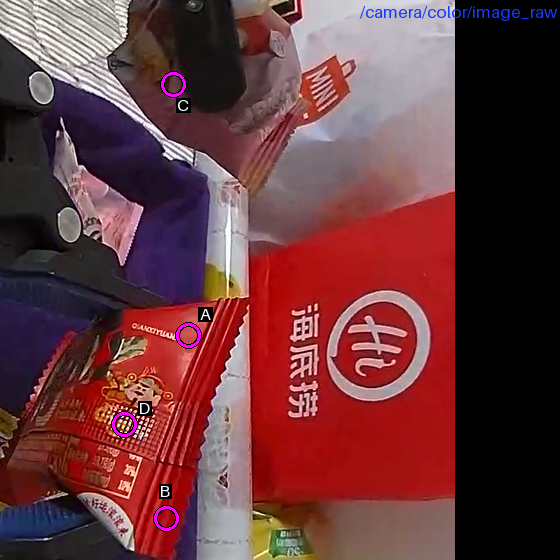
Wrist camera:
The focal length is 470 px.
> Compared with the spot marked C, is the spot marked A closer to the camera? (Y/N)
Y
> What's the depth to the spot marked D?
~82 mm
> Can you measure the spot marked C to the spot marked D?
~110 mm
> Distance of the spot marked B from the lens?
~73 mm
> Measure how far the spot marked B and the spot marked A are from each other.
~37 mm
